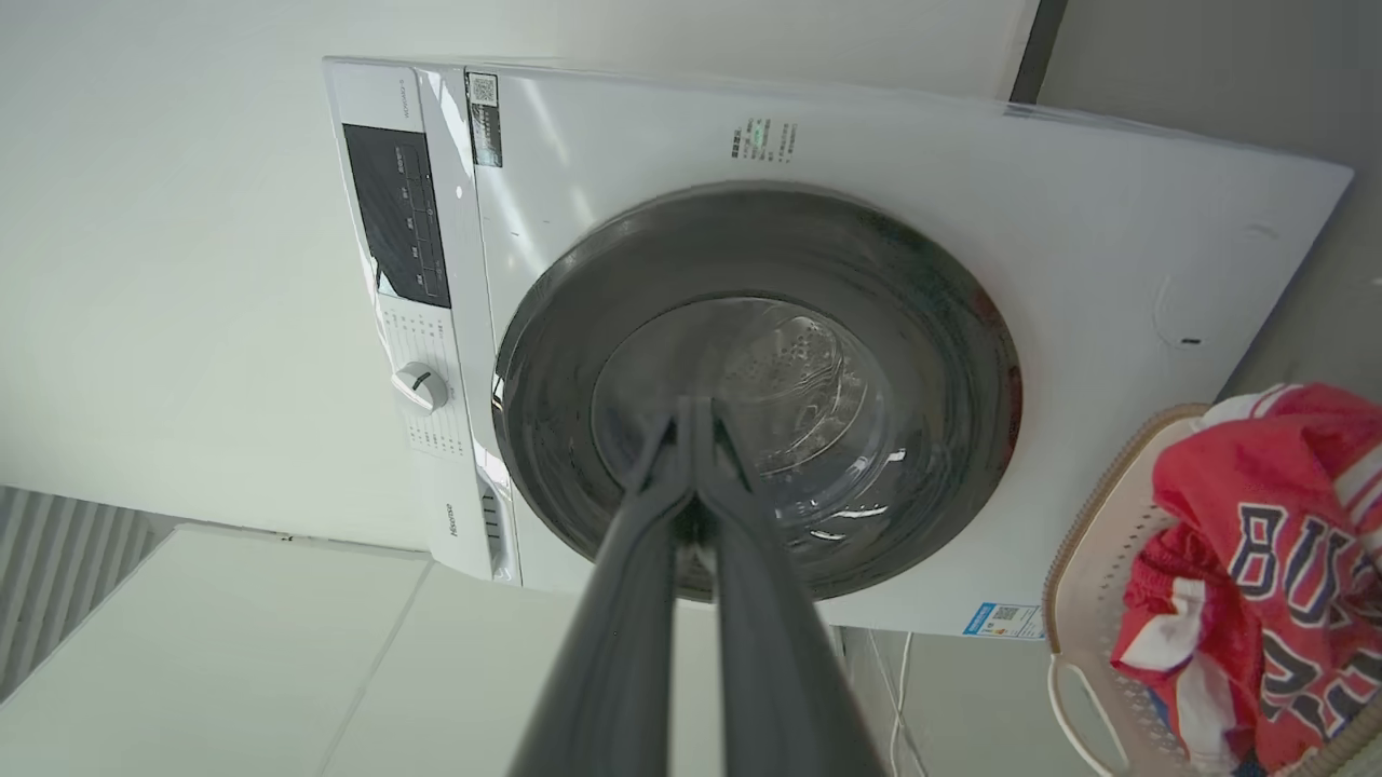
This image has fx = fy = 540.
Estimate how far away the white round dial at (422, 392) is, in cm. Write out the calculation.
True size ≈ 5.2 cm
Edge pixels: (405, 366), (434, 410)
Apparent size = √((434 − 405)² + (410 − 366)²) = 53 px
Depth = focal length × true size ÷ apparent size = 540 × 5.2 ÷ 53 = 53.0 cm
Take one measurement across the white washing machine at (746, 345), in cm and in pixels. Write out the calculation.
True size ≈ 81.7 cm
Edge pixels: (376, 311), (1220, 390)
Apparent size = √((1220 − 376)² + (390 − 311)²) = 848 px
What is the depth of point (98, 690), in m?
1.051
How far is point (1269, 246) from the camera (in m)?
0.418
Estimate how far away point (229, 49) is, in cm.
85.6
